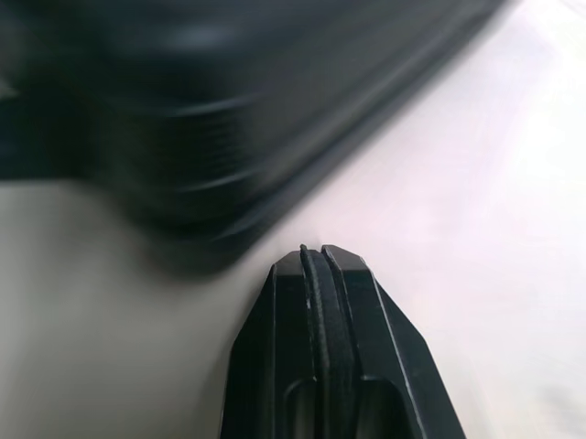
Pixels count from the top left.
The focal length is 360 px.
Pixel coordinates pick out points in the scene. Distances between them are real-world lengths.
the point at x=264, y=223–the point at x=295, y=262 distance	2.1 centimetres
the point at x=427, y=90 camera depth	13.2 centimetres
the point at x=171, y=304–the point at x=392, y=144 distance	8.1 centimetres
